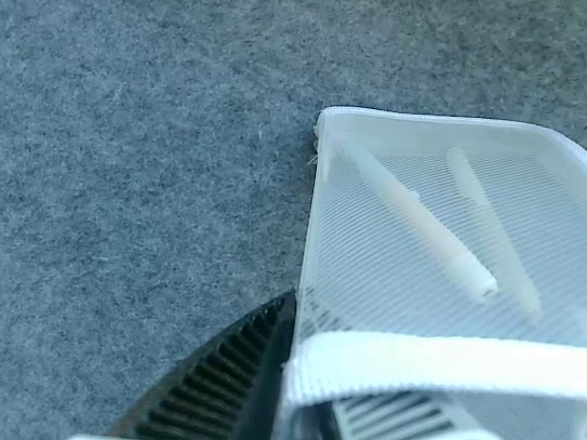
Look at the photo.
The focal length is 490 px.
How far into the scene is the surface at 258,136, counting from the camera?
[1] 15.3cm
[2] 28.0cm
2
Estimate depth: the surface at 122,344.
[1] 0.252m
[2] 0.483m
1
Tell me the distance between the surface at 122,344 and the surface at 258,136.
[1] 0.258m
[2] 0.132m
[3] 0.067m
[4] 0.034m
2
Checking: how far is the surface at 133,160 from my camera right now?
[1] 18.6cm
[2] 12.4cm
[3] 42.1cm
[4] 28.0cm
4
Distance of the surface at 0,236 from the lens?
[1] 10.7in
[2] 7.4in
1
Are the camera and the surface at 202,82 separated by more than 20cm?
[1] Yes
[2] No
1
